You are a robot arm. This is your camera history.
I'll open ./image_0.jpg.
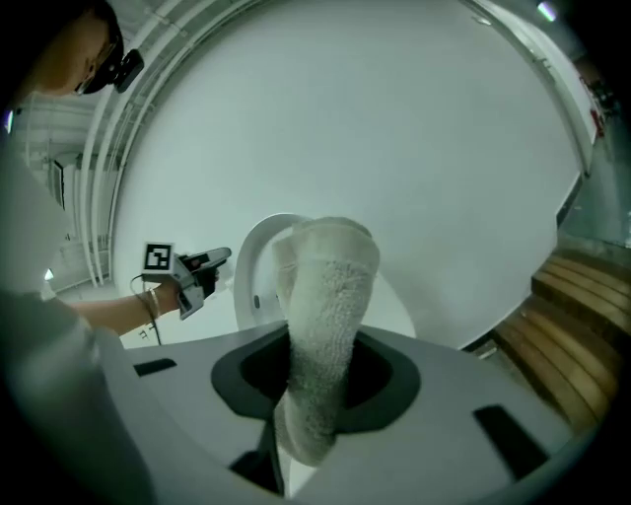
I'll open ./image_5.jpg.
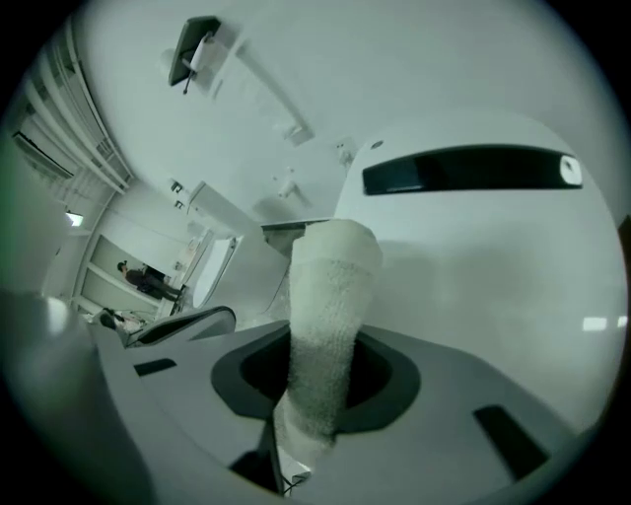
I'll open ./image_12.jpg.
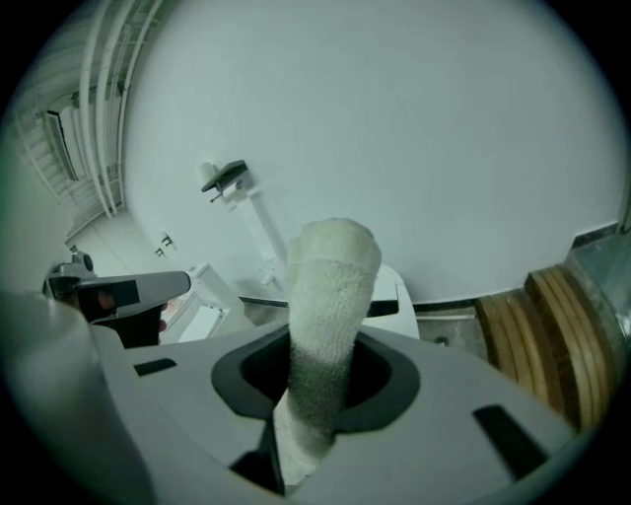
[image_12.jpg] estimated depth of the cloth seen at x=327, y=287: 75 millimeters.
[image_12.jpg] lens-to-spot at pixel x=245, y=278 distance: 1208 millimeters.
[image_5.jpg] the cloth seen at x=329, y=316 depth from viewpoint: 72 millimeters.
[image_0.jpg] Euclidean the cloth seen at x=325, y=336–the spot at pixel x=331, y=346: 6 millimeters.
